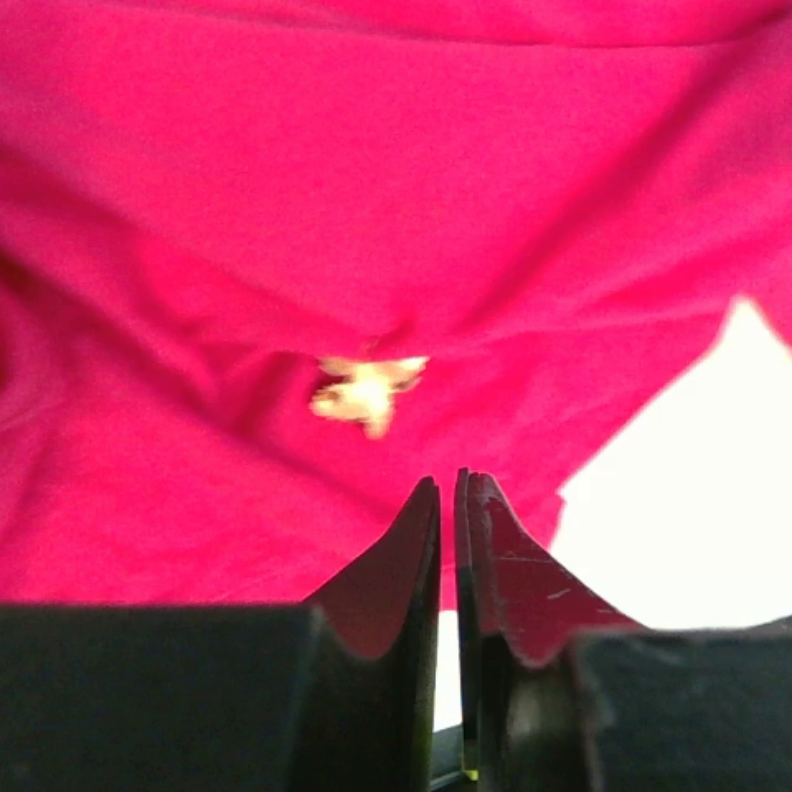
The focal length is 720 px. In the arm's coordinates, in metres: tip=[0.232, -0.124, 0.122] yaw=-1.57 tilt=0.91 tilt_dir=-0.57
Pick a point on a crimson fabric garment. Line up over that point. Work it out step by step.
Crimson fabric garment: pixel (108, 202)
Where the gripper would land: (288, 423)
Error right in the picture ≈ -0.055 m
Error up in the picture ≈ 0.059 m
Picture right, in the arm's axes = (cos(yaw), sin(yaw)) = (cos(-1.57), sin(-1.57)) = (0.001, -1.000)
Picture up, in the arm's axes = (-sin(yaw), cos(yaw)) = (1.000, 0.001)
Move = error right × picture right + error up × picture up = -0.055 × (0.001, -1.000) + 0.059 × (1.000, 0.001) = (0.059, 0.055) m
New position = tip + move = (0.232, -0.124) + (0.059, 0.055) = (0.291, -0.069) m
Distance to move = √(0.059² + 0.055²) = 0.081 m
Lined up before the move (within 0.02 m)? 0.081 ≥ 0.02, so no
